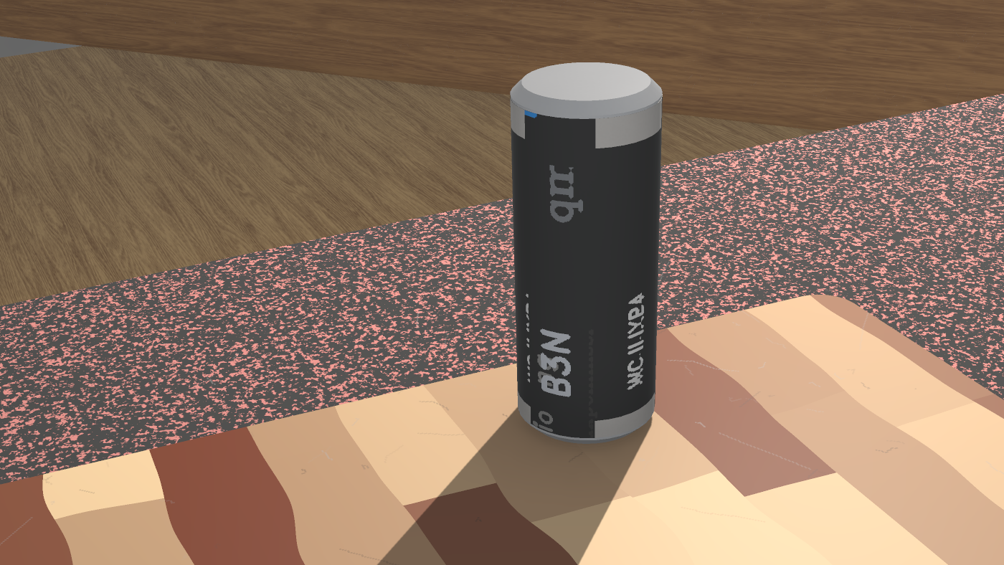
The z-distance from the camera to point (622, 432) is five hundred fourteen millimetres.
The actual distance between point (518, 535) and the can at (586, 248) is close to one hundred one millimetres.
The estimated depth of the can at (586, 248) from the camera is four hundred seventy-eight millimetres.
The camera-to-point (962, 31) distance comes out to three thousand three hundred eighty-five millimetres.
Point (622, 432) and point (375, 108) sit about three thousand four hundred sixty-one millimetres from each other.
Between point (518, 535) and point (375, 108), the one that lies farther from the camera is point (375, 108).
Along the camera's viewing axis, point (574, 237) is four hundred seventy-seven millimetres out.
